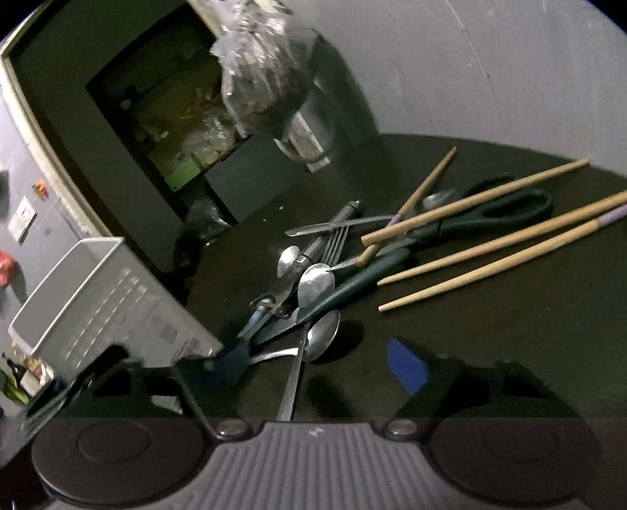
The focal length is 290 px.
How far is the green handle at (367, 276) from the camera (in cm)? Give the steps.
Real size ≈ 10.3 cm
Opposite edges: (296, 323), (409, 250)
Apparent size = √((409 - 296)² + (323 - 250)²) = 135 px
Depth = focal length × real size / apparent size = 290 × 10.3 / 135 = 22.1 cm
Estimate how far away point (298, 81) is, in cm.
46.9
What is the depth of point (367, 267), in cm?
21.5
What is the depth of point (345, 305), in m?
0.223
